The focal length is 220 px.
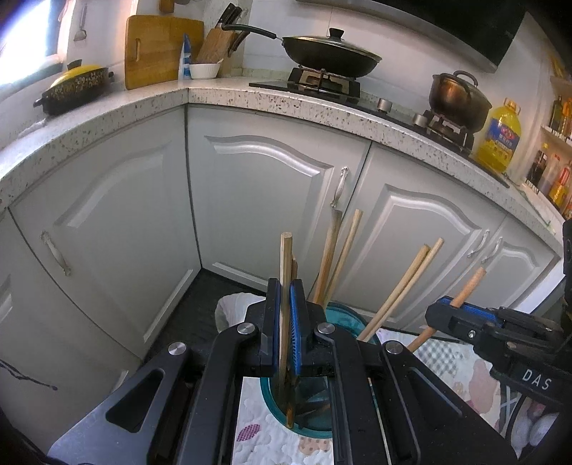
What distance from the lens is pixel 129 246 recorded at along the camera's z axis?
0.433 meters

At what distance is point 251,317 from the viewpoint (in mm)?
90

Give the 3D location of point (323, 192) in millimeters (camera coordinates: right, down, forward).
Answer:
(95, -97, 507)

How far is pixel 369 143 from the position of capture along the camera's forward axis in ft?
1.313

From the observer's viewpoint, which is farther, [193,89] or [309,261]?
[309,261]

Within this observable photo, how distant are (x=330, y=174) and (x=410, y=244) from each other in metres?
0.288

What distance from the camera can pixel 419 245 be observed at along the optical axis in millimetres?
514

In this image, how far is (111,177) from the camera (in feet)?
1.043

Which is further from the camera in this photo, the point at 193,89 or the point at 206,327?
the point at 206,327

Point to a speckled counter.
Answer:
(107, 111)

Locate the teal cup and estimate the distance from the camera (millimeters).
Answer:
[272,406], 136 millimeters

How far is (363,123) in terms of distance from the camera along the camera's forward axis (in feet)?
1.178

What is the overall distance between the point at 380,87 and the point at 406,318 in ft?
3.143

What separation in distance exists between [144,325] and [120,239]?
33.2 centimetres

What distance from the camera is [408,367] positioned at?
52 millimetres

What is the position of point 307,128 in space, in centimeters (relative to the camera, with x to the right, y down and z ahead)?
(5.1, -21.7, 41.8)

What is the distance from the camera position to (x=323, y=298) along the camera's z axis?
0.575ft

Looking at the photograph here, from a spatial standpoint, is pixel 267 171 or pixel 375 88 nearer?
pixel 267 171

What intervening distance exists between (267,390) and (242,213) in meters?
0.528
